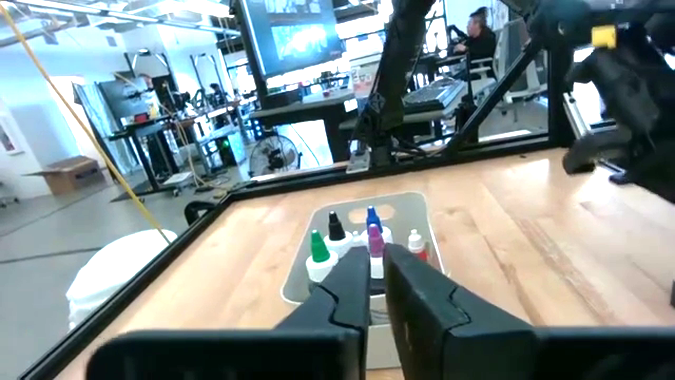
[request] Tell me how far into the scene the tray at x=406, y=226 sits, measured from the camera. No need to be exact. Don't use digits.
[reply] Forty-three centimetres
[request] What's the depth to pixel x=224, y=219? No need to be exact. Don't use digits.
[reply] Seventy-three centimetres
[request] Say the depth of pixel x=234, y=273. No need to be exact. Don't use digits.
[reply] Fifty centimetres
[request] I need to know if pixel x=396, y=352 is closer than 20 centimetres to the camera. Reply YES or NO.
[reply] NO
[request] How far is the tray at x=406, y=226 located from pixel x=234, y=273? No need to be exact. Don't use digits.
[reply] Twenty-six centimetres
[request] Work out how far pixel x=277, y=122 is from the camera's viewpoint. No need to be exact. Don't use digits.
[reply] One hundred thirty-one centimetres
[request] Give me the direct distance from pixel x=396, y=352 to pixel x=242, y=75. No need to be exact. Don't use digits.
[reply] Five hundred twelve centimetres
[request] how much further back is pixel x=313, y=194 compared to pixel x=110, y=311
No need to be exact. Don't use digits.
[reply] Twenty-nine centimetres
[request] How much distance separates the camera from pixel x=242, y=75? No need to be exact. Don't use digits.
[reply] Four hundred eighty-four centimetres
